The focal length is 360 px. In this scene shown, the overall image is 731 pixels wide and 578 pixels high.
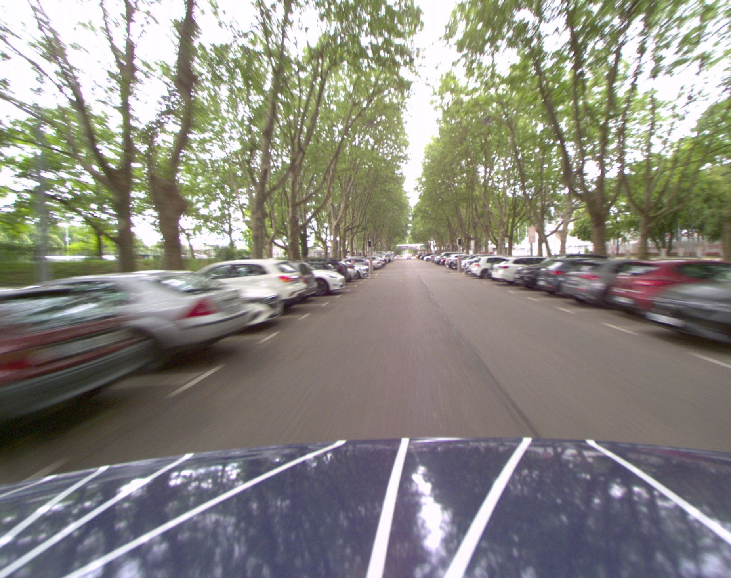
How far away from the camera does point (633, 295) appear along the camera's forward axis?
296 inches

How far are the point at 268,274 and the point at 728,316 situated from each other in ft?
32.6

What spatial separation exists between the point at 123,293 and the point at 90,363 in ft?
6.31

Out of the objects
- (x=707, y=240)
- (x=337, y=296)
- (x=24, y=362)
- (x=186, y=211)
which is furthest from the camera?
(x=707, y=240)

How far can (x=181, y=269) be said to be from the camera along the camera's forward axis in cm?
1307

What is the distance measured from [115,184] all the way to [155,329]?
1847 centimetres

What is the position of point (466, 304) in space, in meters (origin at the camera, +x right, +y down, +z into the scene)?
(3.37, 0.50, 11.55)

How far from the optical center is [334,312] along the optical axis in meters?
11.4

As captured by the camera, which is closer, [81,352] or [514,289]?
[81,352]

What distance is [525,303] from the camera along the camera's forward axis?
37.9ft

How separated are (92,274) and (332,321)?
819 inches

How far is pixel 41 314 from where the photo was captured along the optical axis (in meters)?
4.16

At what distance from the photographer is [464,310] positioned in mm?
10482

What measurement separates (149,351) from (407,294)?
10789mm

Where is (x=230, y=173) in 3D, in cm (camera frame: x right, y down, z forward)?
(-1463, -1288, 4119)

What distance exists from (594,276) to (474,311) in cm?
344

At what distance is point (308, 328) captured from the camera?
9.12 m

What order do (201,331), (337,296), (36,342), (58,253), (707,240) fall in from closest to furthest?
(36,342)
(201,331)
(337,296)
(58,253)
(707,240)

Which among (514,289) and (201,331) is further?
(514,289)

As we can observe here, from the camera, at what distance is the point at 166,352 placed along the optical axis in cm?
547

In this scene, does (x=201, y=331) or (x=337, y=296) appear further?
(x=337, y=296)

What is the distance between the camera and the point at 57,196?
18.8m

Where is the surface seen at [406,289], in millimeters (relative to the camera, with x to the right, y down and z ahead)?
(2104, -18, 17396)
